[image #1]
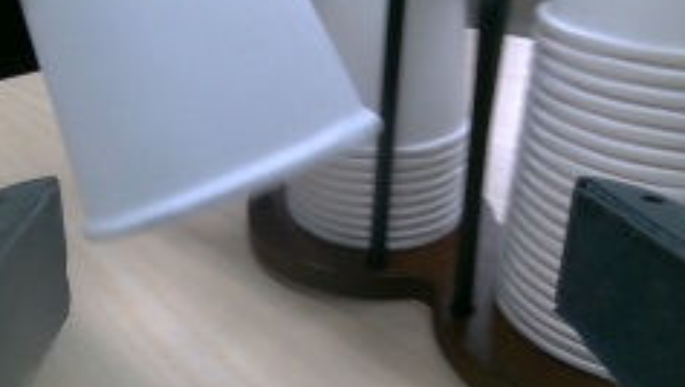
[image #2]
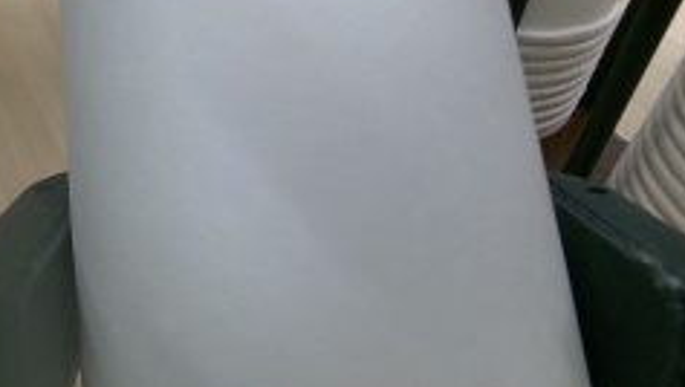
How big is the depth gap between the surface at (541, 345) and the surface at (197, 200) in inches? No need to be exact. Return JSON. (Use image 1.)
{"result_in": 3}
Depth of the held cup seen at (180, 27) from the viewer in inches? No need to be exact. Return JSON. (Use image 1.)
{"result_in": 5}
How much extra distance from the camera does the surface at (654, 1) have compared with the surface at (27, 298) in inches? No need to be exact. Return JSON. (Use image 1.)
{"result_in": 3}
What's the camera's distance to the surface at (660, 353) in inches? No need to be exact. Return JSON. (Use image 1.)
{"result_in": 3}
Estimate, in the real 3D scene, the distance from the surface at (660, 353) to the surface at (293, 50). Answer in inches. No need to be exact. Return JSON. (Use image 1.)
{"result_in": 3}
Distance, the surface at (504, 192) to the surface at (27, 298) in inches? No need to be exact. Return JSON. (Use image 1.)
{"result_in": 10}
